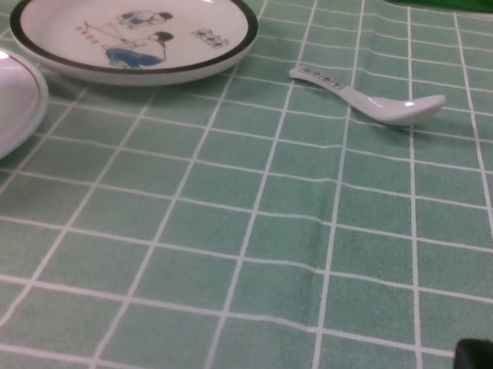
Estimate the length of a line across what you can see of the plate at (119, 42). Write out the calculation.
True size: about 17.1 cm
Edge pixels: (18, 43), (253, 43)
Size in the image = 253 - 18 = 235 px
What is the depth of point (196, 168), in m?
0.36
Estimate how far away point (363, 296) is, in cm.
30.1
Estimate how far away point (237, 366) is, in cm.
26.1
